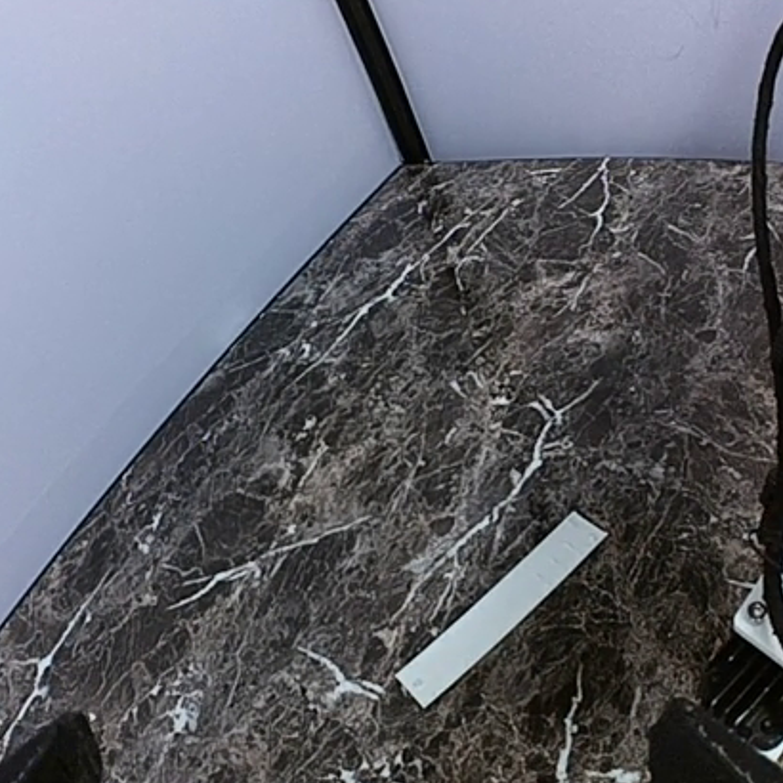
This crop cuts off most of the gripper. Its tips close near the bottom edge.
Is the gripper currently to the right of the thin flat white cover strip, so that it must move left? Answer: No.
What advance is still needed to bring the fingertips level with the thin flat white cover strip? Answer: 22.4 centimeters ahead.
